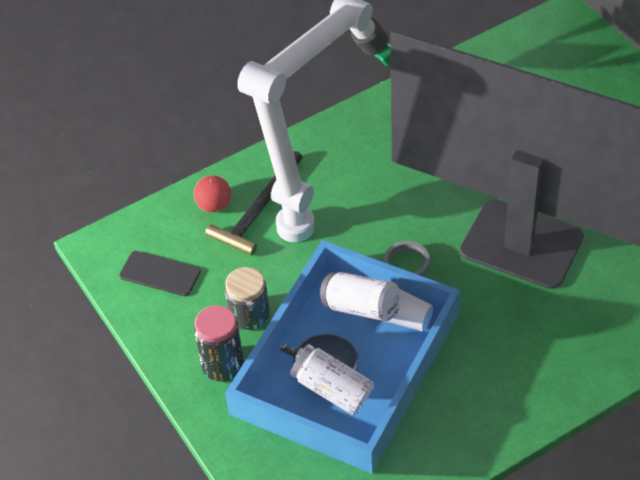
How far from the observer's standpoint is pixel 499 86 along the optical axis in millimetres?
2663

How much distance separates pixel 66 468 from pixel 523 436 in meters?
1.322

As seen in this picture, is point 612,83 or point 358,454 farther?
point 612,83

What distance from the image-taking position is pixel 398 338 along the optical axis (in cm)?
284.2

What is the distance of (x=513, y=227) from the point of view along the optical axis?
2.901m

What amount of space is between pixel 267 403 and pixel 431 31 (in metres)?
2.055

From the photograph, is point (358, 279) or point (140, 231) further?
point (140, 231)

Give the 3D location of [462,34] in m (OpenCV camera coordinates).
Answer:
(0.435, -0.628, 4.435)

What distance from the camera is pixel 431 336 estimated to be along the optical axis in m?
2.754

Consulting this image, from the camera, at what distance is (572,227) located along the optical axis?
298.7cm

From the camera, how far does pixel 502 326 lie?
2.852 m

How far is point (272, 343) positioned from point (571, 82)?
3.194 ft

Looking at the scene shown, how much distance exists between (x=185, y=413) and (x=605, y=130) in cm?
94.4

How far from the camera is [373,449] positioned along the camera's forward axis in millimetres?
2608

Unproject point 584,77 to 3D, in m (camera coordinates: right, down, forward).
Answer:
(0.596, -0.366, 3.270)

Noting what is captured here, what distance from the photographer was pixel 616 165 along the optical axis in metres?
2.671

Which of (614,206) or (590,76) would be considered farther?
(590,76)

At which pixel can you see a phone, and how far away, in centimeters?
(160,273), 296.3 centimeters
